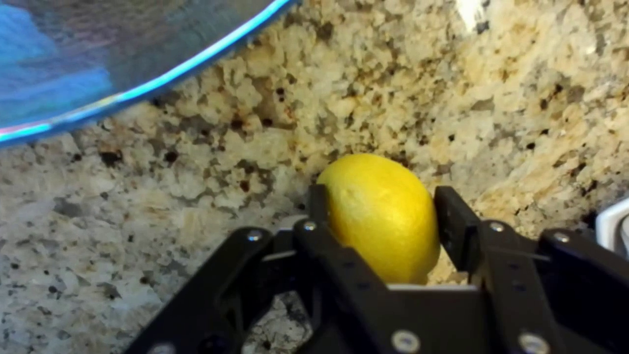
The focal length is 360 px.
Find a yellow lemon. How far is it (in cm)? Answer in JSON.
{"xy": [388, 230], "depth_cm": 14.7}
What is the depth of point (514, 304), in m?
0.080
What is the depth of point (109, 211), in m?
0.189
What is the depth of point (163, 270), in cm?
20.5
